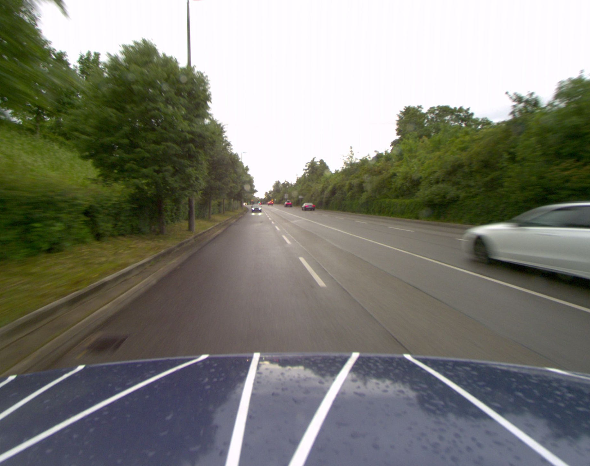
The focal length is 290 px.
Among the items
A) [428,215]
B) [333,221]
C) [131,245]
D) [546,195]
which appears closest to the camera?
[131,245]

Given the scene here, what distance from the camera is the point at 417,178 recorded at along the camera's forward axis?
24.0 meters

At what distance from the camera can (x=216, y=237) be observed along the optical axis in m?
13.9

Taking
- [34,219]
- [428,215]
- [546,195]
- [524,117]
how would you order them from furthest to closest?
[428,215], [524,117], [546,195], [34,219]

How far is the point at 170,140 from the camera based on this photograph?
8622 mm

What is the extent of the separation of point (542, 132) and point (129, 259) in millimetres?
16132

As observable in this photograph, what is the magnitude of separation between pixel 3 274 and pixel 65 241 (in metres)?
1.75

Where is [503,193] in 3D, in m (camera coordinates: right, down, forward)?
(9.81, -1.96, 15.40)

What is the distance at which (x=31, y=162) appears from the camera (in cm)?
1366

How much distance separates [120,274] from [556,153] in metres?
16.9

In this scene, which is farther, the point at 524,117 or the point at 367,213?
the point at 367,213

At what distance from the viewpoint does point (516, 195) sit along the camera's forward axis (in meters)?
13.7

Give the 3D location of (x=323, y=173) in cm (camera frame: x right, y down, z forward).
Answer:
(644, -1445, 7072)

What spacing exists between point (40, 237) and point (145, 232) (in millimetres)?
4923

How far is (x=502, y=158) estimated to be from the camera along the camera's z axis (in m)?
16.3

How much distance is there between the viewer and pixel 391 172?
2840 cm

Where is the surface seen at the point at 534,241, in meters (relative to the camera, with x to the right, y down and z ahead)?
(4.51, 0.12, 6.32)

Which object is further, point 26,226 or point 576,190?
point 576,190

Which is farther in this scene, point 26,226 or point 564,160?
point 564,160

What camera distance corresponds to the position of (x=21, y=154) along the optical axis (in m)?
12.5

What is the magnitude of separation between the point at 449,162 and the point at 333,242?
38.3ft

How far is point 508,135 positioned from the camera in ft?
55.6

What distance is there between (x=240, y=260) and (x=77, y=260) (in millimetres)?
4188
